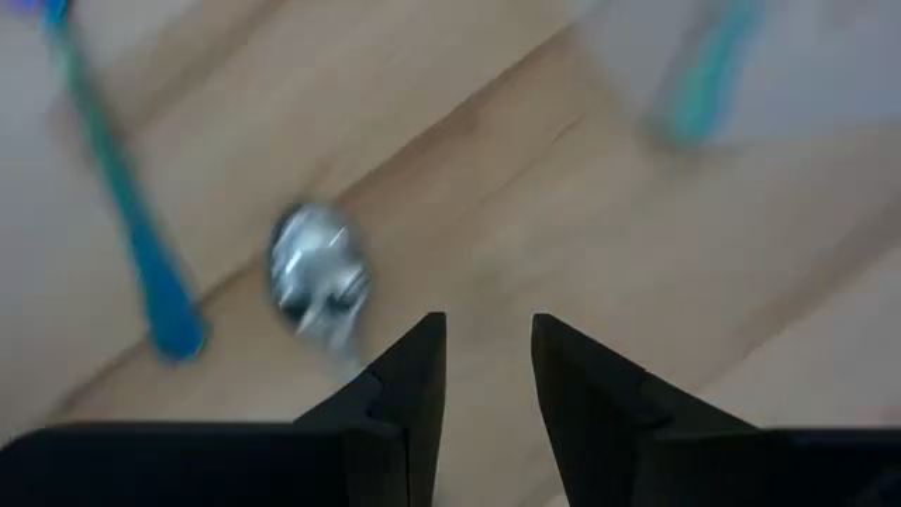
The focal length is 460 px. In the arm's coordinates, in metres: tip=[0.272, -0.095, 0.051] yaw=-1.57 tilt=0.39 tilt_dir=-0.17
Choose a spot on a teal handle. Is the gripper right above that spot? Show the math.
Teal handle: at (176, 324)
Spot straight below the gripper: (470, 315)
Gap right in the picture ≈ -0.109 m
Gap up in the picture ≈ -0.003 m
Picture right, in the arm's axes = (cos(yaw), sin(yaw)) = (cos(-1.57), sin(-1.57)) = (0.001, -1.000)
Picture up, in the arm's axes = (-sin(yaw), cos(yaw)) = (1.000, 0.001)
Move = gap right · picture right + gap up · picture up = -0.109 · (0.001, -1.000) + (-0.003) · (1.000, 0.001) = (-0.003, 0.109) m
Goal = tip + move = (0.272, -0.095) + (-0.003, 0.109) = (0.269, 0.014) m
Length of the move = √((-0.003)² + 0.109²) = 0.109 m
Lined up (within 0.02 m)? 0.109 ≥ 0.02, so no
